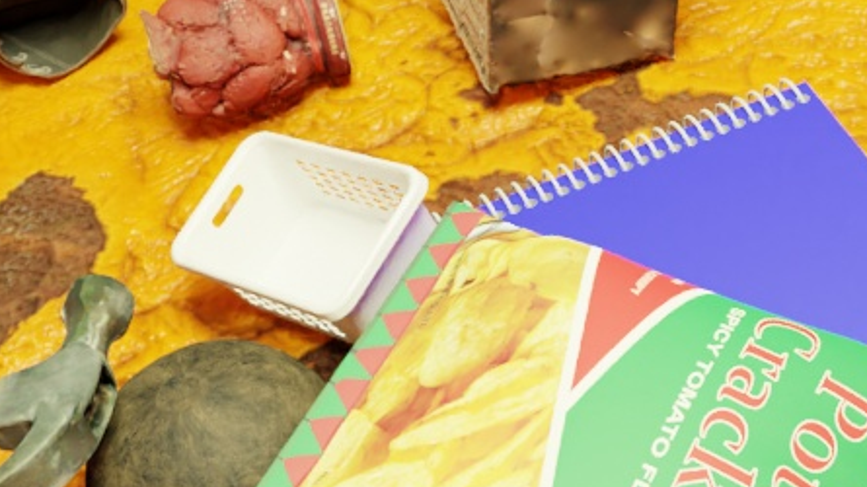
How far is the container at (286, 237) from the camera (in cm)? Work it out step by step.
Opposite edges: (217, 175), (404, 273)
True span: about 9.9 cm
Span in pixels = sqrt((404 - 217)^2 + (273 - 175)^2) = 211 px
Focal length: about 1790 px
Distance from the camera = focal length * true span / span in pixels = 1790 * 9.9 / 211 = 84.0 cm
